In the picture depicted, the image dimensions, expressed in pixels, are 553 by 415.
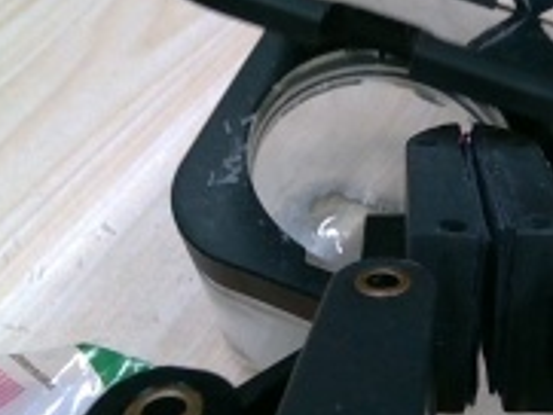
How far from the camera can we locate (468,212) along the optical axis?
0.08 metres

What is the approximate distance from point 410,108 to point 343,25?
0.148ft

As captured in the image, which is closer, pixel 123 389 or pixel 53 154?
pixel 123 389

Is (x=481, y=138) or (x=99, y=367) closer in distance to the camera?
(x=481, y=138)

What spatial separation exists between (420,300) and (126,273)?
164mm

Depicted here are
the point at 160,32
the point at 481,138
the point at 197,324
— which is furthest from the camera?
the point at 160,32

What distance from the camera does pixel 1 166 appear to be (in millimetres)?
245

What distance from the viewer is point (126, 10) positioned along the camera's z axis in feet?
0.91

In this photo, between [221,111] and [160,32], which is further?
[160,32]

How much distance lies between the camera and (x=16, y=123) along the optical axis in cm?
25.3

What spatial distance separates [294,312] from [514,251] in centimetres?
6.5

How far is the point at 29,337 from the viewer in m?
0.21

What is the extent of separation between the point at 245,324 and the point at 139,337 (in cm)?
6.9

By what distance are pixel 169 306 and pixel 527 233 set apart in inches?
6.08

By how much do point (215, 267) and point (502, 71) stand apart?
0.07 metres

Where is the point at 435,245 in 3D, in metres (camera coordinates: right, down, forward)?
(0.020, 0.005, 0.081)

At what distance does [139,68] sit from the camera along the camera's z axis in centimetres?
26.3

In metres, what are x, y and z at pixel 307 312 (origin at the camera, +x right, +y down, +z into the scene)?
(0.006, 0.021, 0.133)

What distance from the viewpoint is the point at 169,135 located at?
0.812 feet

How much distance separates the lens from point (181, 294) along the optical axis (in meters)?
0.22

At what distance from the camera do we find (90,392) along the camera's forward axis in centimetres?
13.4

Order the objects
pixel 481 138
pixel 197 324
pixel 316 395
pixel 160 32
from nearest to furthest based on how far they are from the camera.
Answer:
pixel 316 395
pixel 481 138
pixel 197 324
pixel 160 32

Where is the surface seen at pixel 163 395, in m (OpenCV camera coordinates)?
(-0.010, 0.017, 0.066)
